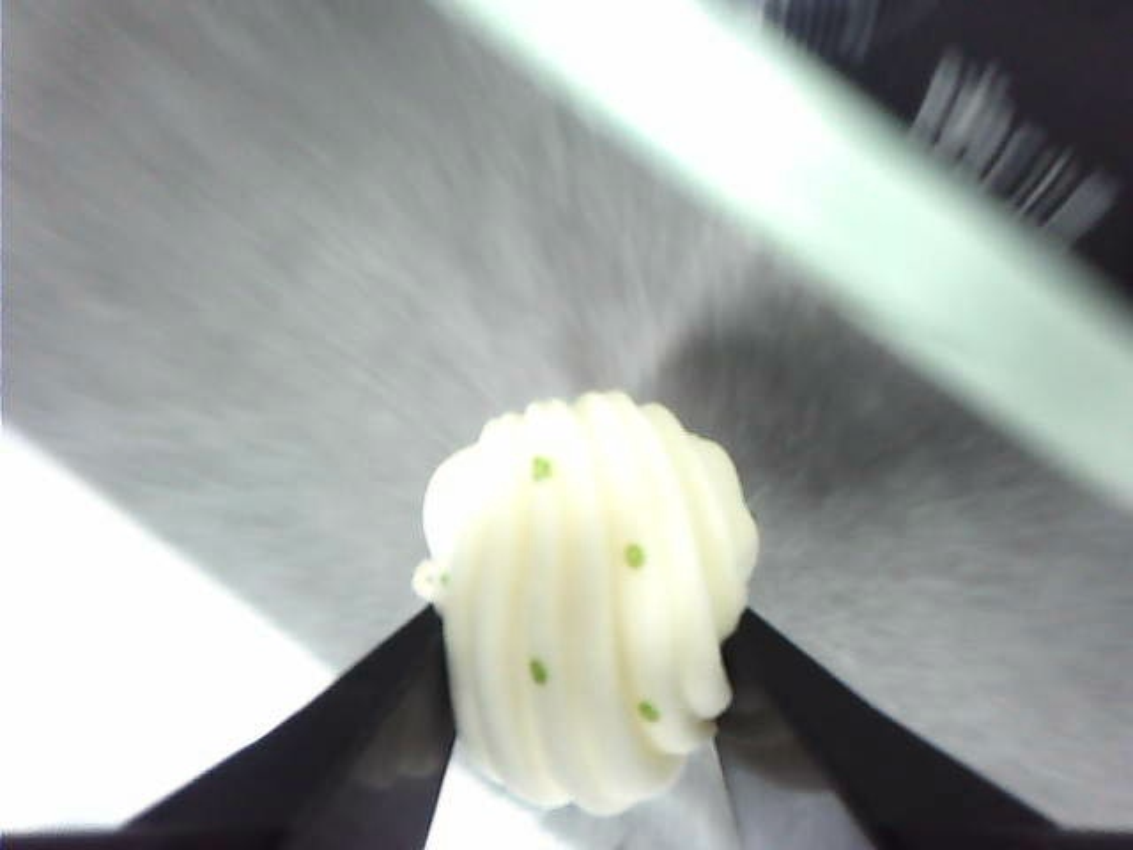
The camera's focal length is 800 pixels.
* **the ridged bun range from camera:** 9.8cm.
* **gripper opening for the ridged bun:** 4.4cm.
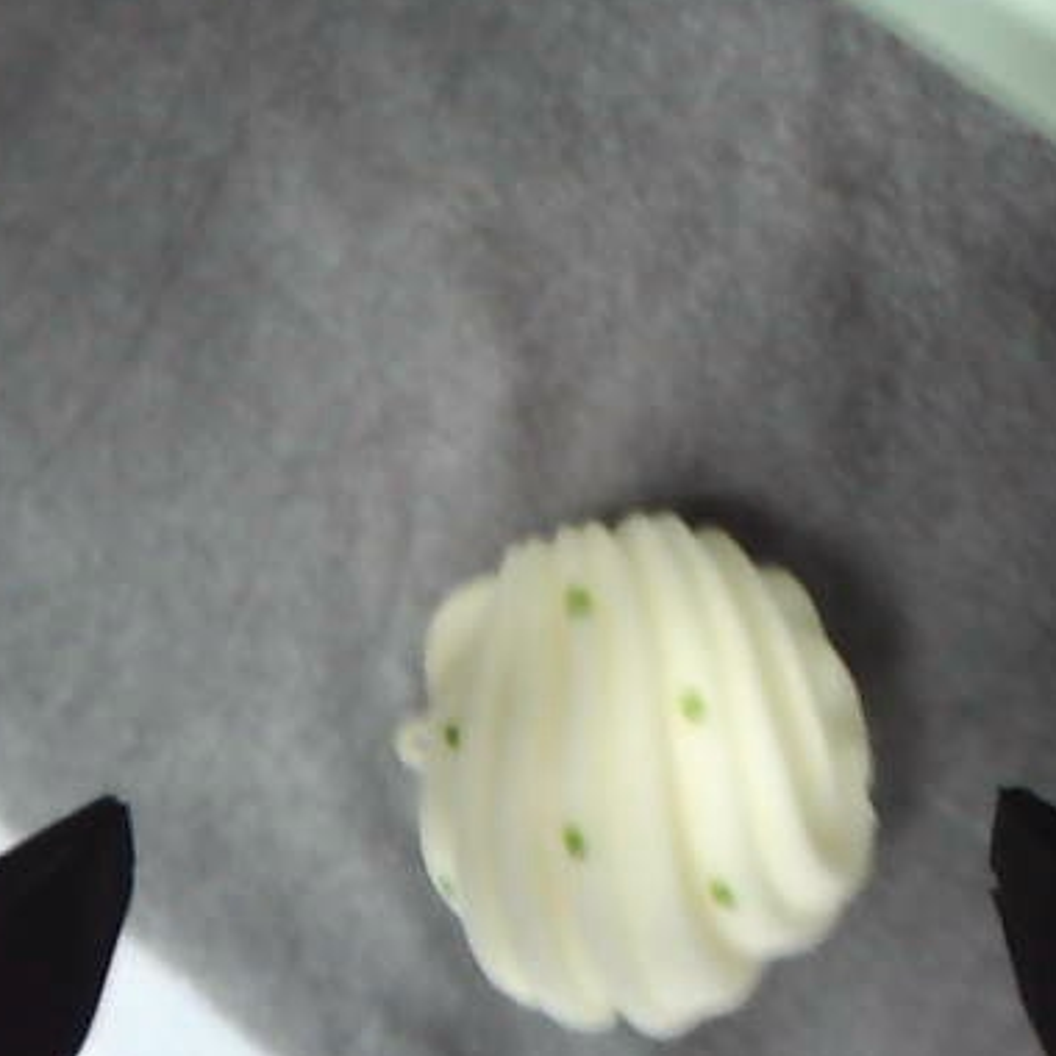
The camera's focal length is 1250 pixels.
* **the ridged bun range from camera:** 13.5cm.
